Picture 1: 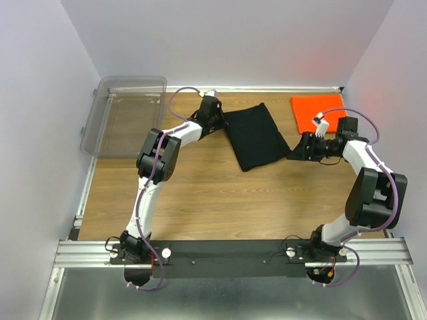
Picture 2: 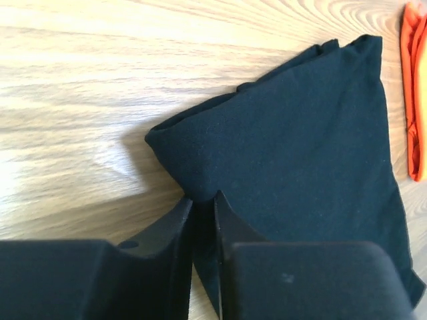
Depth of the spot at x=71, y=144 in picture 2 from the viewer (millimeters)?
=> 129 millimeters
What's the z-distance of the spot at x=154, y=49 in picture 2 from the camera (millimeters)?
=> 151 millimeters
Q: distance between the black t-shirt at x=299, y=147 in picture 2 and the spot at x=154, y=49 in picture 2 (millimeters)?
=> 133 millimeters
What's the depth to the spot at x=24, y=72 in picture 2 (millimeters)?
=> 118 millimeters
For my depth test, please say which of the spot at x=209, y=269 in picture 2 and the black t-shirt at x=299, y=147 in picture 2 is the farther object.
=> The black t-shirt at x=299, y=147 in picture 2
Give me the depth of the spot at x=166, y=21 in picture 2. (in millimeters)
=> 154 millimeters
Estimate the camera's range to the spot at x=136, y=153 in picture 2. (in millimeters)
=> 147 millimeters
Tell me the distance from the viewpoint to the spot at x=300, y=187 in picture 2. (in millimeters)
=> 215 millimeters
